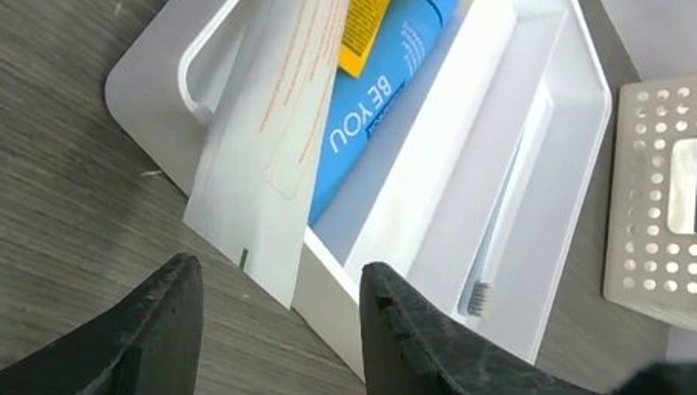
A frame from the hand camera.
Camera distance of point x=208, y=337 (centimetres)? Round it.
24
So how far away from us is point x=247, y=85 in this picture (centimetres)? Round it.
19
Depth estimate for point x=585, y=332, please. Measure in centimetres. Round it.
55
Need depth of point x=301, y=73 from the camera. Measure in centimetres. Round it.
20
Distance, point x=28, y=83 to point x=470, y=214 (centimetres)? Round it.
24
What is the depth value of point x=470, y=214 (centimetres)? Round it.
37
